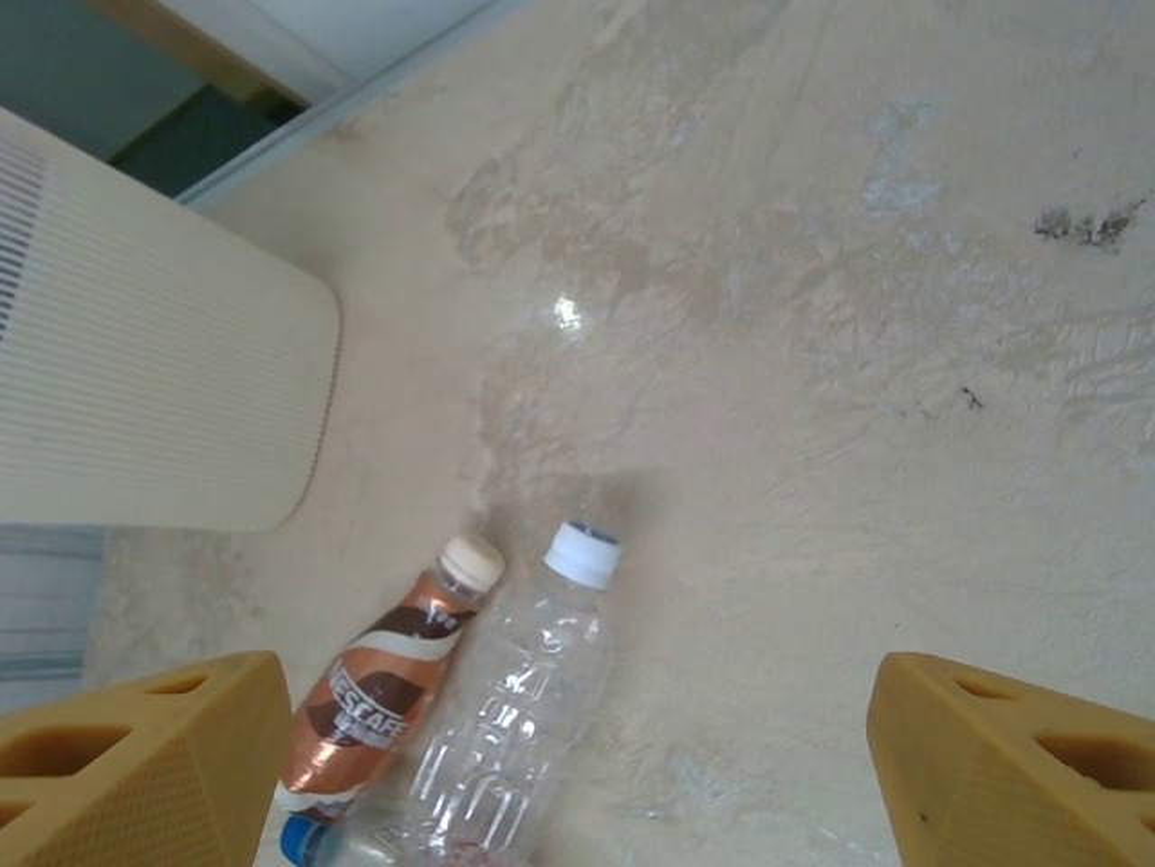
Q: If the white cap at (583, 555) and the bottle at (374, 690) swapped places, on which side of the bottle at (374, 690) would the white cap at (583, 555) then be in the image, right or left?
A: left
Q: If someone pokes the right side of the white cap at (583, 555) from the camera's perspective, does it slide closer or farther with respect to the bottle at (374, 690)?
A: closer
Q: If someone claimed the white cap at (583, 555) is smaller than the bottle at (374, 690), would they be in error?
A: no
